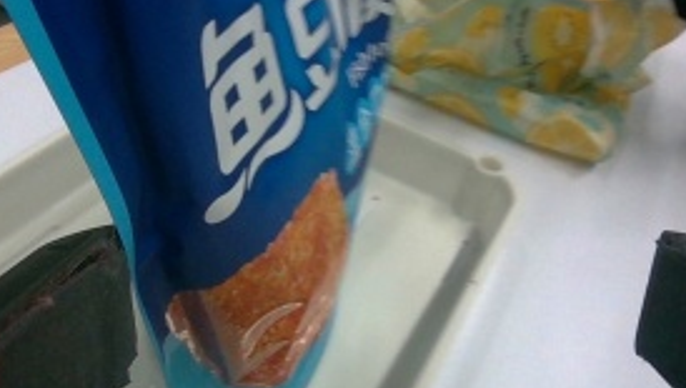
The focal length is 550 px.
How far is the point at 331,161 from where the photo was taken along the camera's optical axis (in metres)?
0.164

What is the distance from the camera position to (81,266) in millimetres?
75

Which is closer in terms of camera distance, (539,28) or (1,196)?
(1,196)

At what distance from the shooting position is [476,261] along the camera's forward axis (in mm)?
279

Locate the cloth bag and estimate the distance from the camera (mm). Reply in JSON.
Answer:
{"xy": [534, 36], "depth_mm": 362}

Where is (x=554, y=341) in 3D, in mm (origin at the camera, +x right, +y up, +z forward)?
(102, -71, 258)

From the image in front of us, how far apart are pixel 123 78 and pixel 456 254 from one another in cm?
21.5

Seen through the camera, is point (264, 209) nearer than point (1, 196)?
Yes

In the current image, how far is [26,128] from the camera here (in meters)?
0.316

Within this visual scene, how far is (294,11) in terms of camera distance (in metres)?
0.130

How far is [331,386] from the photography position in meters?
0.224

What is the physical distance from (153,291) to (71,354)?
0.193 ft

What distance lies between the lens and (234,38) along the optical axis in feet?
0.380

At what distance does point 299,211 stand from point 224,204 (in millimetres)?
31

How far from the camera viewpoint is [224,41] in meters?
0.114

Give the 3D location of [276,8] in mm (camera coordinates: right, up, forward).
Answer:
(-15, 41, 124)

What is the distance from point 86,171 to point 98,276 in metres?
0.224

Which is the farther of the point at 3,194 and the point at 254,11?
the point at 3,194
